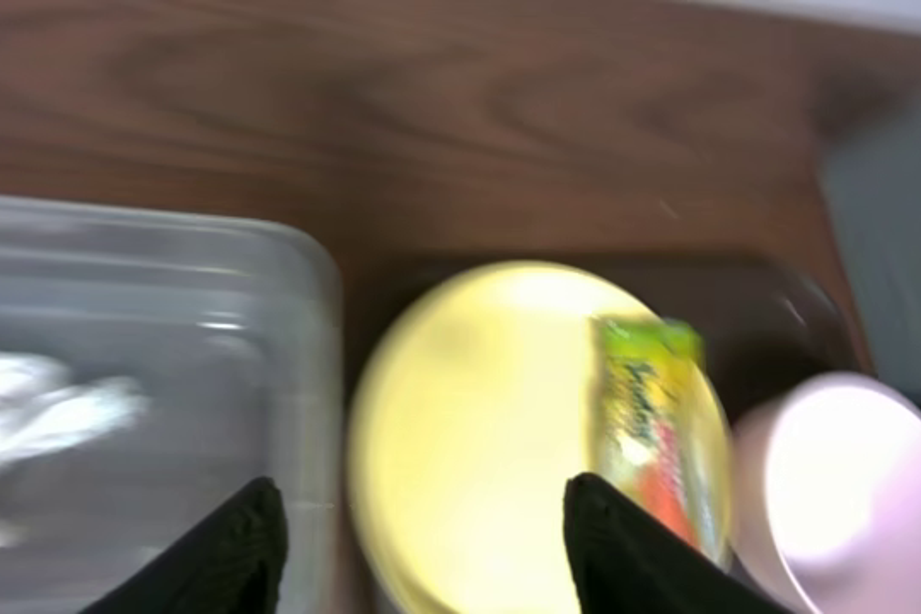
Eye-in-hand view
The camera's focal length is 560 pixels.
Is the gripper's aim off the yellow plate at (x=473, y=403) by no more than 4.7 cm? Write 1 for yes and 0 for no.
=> 0
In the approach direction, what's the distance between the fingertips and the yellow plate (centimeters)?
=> 15.2 cm
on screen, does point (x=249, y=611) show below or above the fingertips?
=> below
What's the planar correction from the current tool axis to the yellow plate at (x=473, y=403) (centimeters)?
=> 2.7 cm to the right / 8.9 cm down
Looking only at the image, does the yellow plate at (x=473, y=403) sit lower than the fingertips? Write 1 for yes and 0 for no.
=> 0
